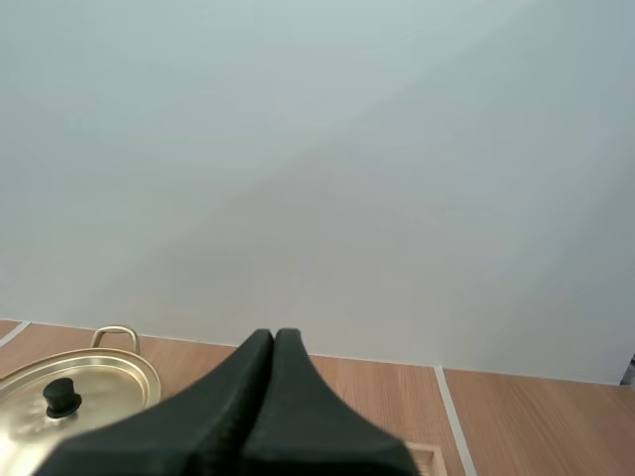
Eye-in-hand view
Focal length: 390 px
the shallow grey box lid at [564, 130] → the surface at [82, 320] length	Not in this picture
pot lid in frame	Y
